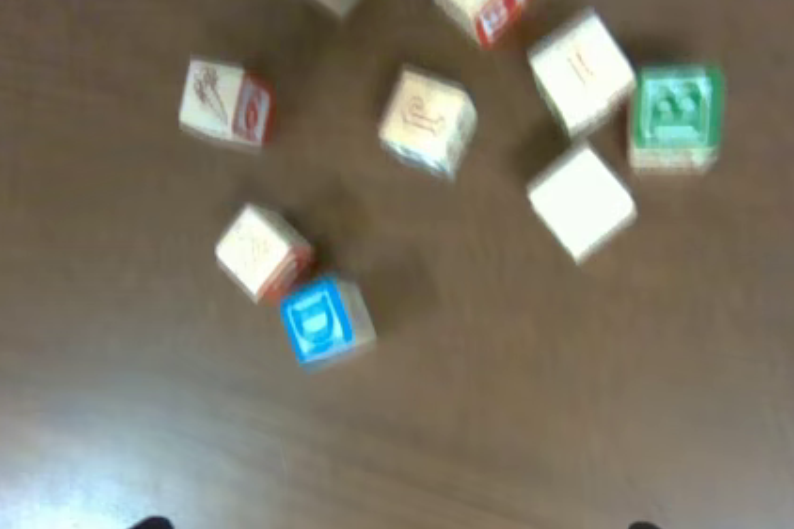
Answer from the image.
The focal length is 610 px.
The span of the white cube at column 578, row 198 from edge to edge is 3.1 centimeters.
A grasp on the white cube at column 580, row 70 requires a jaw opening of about 3.3 centimeters.
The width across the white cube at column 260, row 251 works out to 4.0 centimeters.
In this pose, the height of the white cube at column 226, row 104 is 3.2 centimeters.
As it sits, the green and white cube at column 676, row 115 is 3.1 centimeters tall.
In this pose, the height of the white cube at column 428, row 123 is 3.2 centimeters.
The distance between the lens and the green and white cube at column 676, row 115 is 23.2 centimeters.
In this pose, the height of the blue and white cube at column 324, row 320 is 3.2 centimeters.
